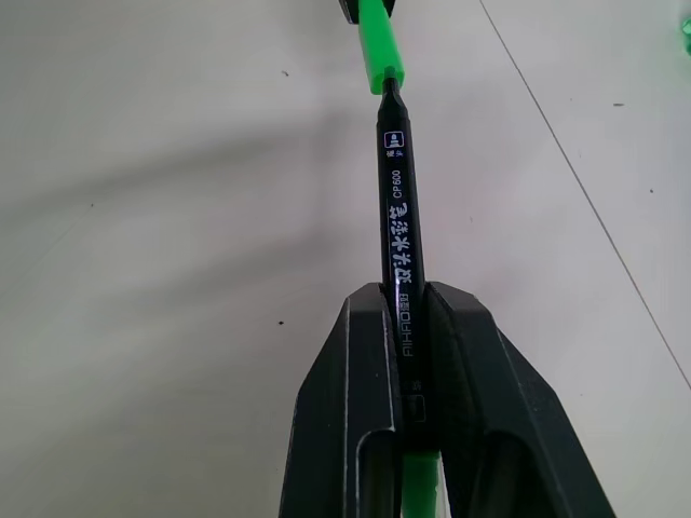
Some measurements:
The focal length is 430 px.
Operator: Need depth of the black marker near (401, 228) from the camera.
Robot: 95 millimeters.
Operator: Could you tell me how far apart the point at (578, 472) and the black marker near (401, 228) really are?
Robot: 56 millimeters.
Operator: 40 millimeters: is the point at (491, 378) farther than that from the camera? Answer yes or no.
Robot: Yes.
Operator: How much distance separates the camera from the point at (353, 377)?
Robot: 64 millimeters.
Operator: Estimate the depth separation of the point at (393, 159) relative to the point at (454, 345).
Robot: 34 millimeters.
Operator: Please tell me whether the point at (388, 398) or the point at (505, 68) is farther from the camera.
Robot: The point at (505, 68).
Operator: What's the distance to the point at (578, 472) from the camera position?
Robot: 55 millimeters.
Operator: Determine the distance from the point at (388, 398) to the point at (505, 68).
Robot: 245 millimeters.
